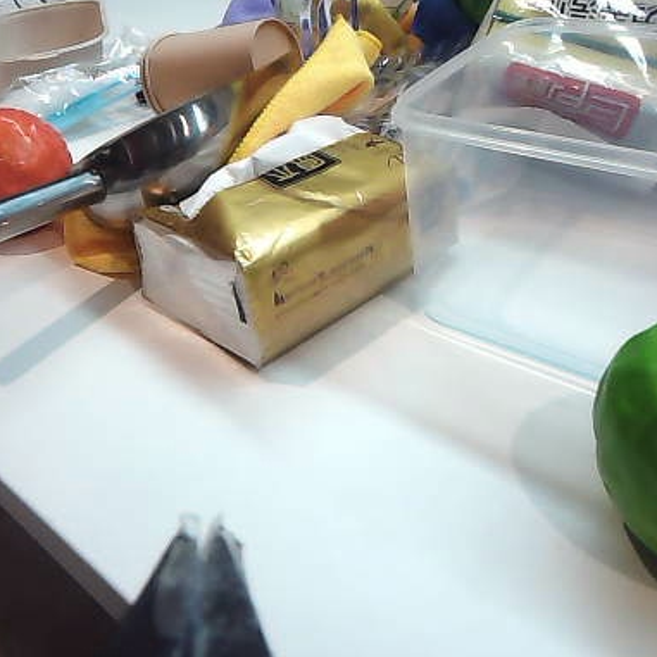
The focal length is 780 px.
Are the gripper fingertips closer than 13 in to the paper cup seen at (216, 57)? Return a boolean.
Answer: false
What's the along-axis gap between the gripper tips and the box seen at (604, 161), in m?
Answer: 0.169 m more.
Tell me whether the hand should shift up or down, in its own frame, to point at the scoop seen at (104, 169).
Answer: The gripper should go down.
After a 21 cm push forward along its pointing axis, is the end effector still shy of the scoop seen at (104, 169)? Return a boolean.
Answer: true
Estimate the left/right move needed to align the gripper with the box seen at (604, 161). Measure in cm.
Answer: 12.3 cm right, approximately.
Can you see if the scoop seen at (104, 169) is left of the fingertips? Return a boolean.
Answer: true
